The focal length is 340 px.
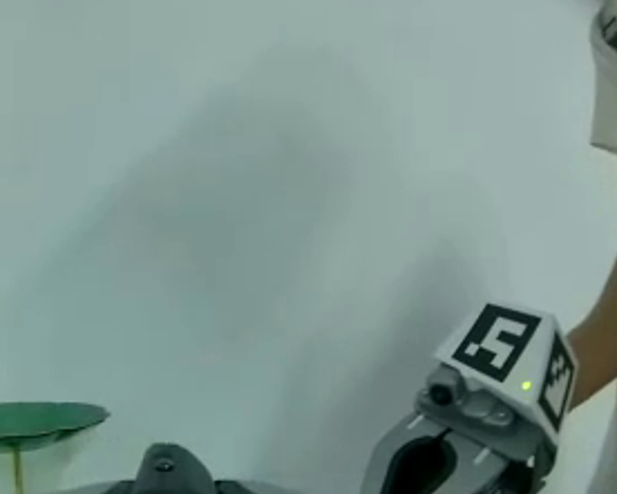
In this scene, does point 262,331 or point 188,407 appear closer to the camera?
point 188,407

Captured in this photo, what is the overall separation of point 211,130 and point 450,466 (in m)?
0.453

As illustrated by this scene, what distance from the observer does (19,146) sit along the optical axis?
1.154 ft

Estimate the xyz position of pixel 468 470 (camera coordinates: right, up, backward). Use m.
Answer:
(0.114, -0.134, -0.196)

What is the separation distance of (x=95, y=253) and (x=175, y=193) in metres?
0.129

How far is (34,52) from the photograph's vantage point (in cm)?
39.7

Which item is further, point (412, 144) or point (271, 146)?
point (412, 144)

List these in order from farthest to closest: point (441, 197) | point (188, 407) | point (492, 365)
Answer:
point (441, 197) → point (188, 407) → point (492, 365)

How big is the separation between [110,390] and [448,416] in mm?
342

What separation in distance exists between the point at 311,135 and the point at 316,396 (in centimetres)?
36.0

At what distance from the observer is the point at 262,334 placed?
1.324 ft

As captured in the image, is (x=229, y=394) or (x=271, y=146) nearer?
(x=229, y=394)

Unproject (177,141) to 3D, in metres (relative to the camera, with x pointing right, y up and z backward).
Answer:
(-0.165, 0.147, -0.433)

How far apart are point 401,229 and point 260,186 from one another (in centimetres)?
21.3

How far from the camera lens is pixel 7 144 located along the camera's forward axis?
1.136 feet

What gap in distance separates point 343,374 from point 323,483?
14.5 cm

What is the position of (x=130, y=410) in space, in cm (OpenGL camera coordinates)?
(-19.6, -18.7, -31.8)

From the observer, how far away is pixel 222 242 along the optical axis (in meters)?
0.417

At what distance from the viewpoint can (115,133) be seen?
1.332 ft

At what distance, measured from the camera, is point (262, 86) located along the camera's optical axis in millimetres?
508

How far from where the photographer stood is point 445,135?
0.622 m

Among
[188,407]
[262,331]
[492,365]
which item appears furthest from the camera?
[262,331]

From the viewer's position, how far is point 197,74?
0.476 meters
